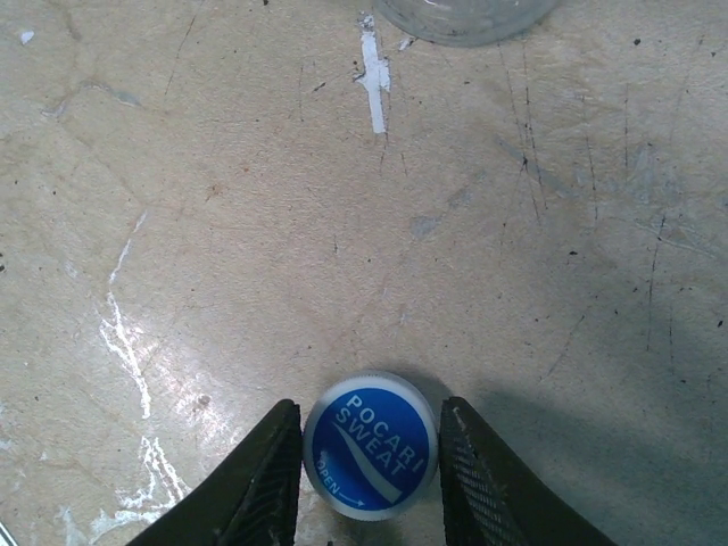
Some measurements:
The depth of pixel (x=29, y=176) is 128mm.
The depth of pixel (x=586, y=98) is 119mm.
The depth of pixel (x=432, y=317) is 111mm.
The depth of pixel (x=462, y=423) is 80mm.
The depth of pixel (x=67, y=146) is 129mm.
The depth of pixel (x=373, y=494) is 89mm.
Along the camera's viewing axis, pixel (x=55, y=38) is 136mm out.
